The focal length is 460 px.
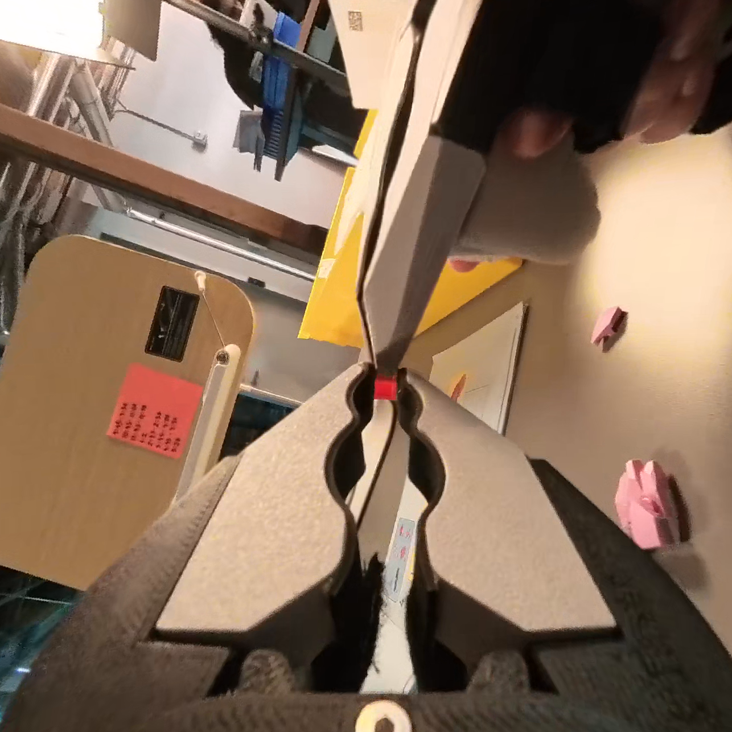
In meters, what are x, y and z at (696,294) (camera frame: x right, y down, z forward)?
(0.111, -0.023, 0.150)

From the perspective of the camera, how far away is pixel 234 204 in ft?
9.737

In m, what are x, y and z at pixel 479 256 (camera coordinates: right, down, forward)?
(0.035, -0.032, 0.141)

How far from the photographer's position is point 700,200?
164 millimetres

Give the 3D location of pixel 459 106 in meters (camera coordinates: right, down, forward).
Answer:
(0.021, -0.054, 0.104)

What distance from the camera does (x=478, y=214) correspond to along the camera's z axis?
0.405 ft

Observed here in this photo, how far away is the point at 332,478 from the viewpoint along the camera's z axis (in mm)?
90

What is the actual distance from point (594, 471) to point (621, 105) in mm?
117

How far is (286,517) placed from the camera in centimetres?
8.0

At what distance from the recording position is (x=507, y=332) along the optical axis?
266mm

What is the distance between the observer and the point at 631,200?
0.202 m

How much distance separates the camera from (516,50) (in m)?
0.100

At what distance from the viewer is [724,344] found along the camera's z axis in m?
0.134

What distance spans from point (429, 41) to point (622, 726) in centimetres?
14.2
